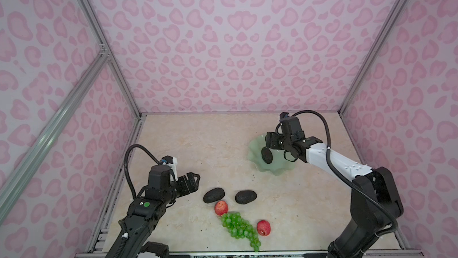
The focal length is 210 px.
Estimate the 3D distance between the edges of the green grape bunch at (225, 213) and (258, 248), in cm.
17.2
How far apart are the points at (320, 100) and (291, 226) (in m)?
0.719
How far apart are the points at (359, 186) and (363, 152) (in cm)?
74.4
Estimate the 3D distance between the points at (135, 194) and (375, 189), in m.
0.637
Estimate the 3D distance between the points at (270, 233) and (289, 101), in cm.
71.3
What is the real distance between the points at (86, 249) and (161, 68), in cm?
83.1
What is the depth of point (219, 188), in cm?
90.3
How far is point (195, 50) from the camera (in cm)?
98.4
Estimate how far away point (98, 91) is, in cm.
93.2
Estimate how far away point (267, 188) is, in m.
0.945
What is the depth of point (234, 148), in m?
1.082
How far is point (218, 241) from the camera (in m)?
0.807
